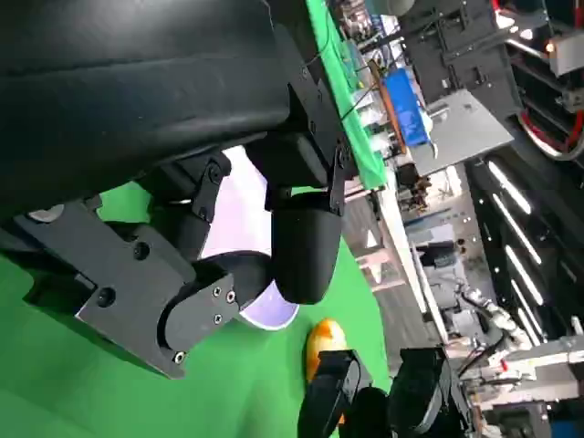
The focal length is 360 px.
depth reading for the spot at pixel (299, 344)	36.7 cm.
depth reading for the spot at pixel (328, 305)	49.5 cm.
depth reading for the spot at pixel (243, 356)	26.9 cm.
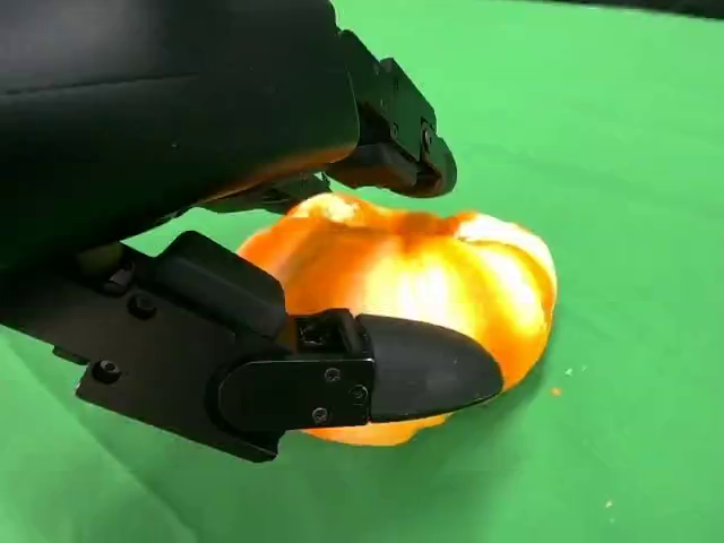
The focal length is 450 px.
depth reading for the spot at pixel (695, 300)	17.6 cm.
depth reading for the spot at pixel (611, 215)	21.5 cm.
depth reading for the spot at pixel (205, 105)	6.5 cm.
